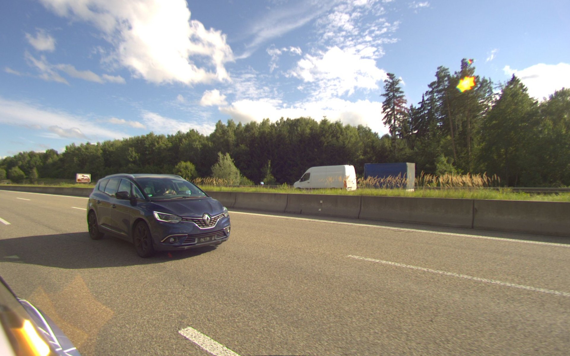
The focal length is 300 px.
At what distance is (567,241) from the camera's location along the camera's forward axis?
664 cm

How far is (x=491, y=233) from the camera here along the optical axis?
7.81 m

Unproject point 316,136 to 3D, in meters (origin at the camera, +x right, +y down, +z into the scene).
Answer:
(8.30, -9.14, 67.90)

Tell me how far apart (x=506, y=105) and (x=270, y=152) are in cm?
4717

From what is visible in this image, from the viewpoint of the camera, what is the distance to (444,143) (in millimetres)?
60130

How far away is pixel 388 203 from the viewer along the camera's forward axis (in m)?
10.2

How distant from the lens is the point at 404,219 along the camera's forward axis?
9.60 metres

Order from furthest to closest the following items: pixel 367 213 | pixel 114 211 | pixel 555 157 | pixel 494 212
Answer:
pixel 555 157, pixel 367 213, pixel 494 212, pixel 114 211

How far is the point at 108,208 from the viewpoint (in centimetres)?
714

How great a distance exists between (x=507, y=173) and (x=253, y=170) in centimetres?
5239

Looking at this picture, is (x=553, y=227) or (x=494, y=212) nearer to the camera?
(x=553, y=227)

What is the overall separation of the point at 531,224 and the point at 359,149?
5717cm

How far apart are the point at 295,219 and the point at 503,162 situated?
190 feet

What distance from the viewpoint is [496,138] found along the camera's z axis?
4775cm

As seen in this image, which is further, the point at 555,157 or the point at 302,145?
the point at 302,145

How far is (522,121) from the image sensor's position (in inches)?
1842

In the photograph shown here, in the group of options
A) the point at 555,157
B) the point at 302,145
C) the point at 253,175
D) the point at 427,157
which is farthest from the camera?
the point at 253,175

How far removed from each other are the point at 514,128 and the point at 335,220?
52997 mm

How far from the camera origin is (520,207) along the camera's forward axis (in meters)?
7.84

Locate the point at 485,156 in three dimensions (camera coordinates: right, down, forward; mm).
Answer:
(34985, -3417, 50507)

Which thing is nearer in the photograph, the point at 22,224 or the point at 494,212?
the point at 494,212

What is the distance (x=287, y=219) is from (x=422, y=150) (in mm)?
62067

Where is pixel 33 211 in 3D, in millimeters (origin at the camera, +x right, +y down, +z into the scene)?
(-13428, 1794, 16065)
